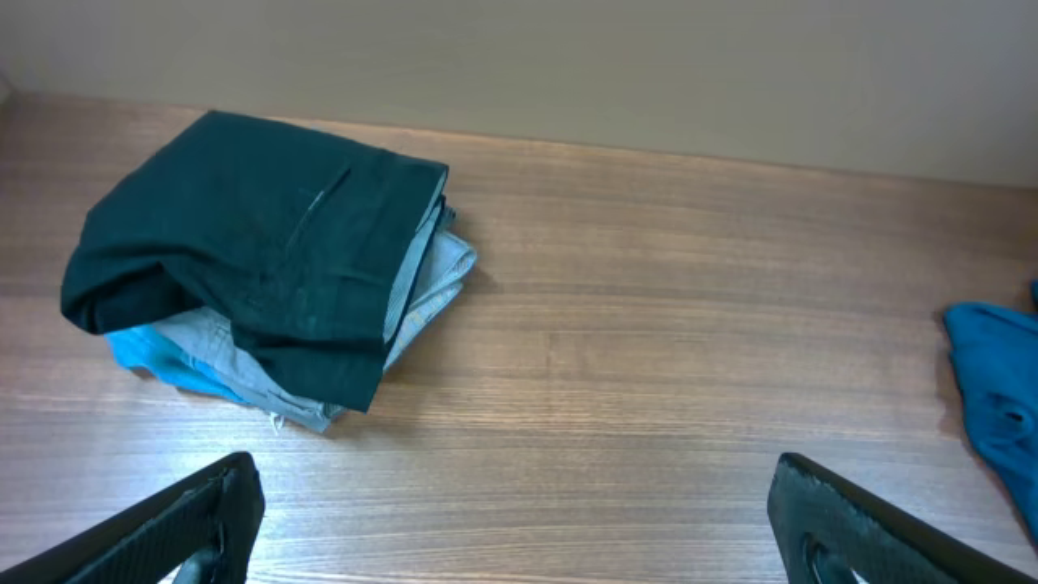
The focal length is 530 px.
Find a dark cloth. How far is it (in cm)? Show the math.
Location: (257, 226)
Edge pixels: (102, 199), (391, 286)
Size in the image = sqrt((391 - 102)**2 + (286 - 199)**2) = 302 px
Real size ~ 24.2 cm
Distance = focal length * real size / size in the image = 530 * 24.2 / 302 = 42.5 cm
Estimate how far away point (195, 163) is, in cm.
45.7
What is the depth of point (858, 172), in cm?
73.8
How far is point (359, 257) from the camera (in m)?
0.44
